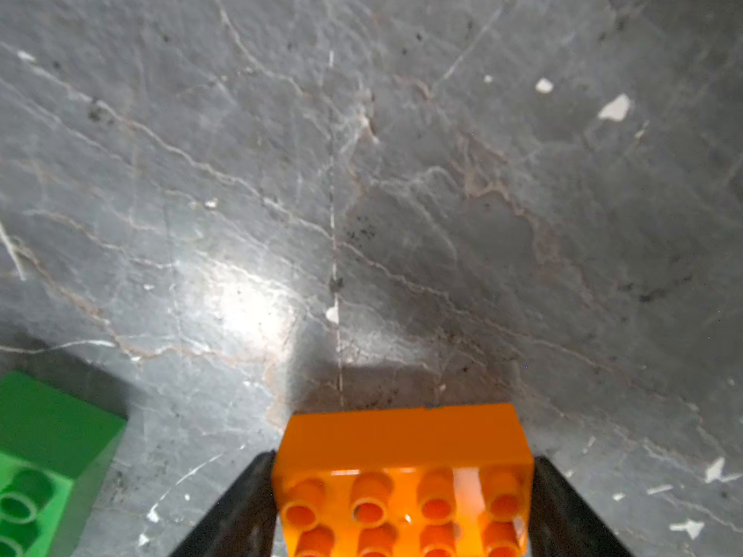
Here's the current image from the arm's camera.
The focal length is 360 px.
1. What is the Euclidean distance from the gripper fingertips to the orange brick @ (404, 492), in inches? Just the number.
0.4
